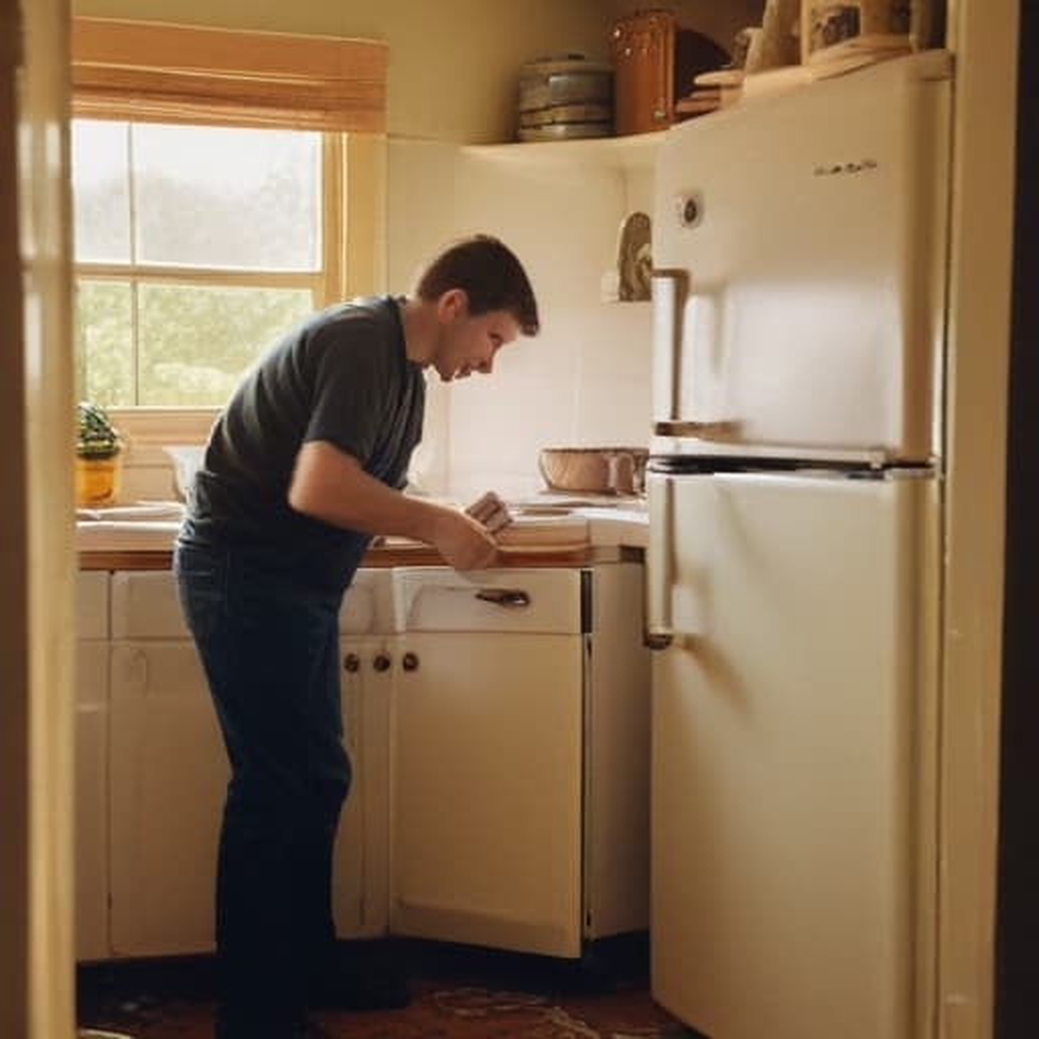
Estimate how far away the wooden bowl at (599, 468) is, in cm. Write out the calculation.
Edge pixels: (538, 468), (645, 468)
Actual span ≈ 22.1 cm
Span in the image = 645 - 538 = 107 px
Focal length ≈ 1560 px
Depth = focal length × actual span / span in the image = 1560 × 22.1 / 107 = 322.2 cm
